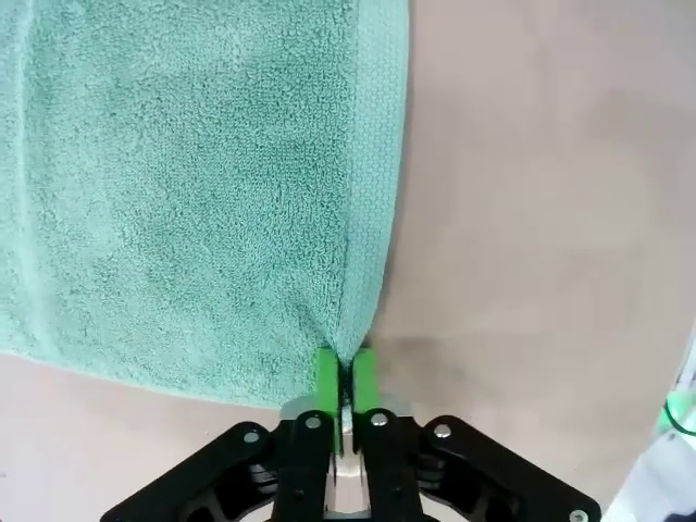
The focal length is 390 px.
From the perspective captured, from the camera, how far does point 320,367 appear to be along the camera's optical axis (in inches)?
5.46

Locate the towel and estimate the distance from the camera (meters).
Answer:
(184,186), 0.139 meters

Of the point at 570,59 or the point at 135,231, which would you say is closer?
the point at 570,59

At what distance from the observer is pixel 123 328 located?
16.1 centimetres

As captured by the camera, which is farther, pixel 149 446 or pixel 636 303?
pixel 149 446

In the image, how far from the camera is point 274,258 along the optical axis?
0.145 metres

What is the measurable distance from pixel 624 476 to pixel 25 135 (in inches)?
14.69

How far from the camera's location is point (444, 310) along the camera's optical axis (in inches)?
5.80

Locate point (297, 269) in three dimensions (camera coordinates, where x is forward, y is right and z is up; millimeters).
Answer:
(145, -18, 0)

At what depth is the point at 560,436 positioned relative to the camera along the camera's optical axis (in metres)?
0.163

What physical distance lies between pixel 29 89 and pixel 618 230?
0.878ft

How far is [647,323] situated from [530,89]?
11.7cm

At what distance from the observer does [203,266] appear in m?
0.148

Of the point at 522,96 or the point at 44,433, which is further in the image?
the point at 44,433

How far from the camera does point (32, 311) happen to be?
0.536ft

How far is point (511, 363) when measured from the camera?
0.500 ft

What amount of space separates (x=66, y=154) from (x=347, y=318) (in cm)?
14.1

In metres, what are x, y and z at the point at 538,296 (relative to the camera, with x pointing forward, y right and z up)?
(0.143, 0.075, -0.011)
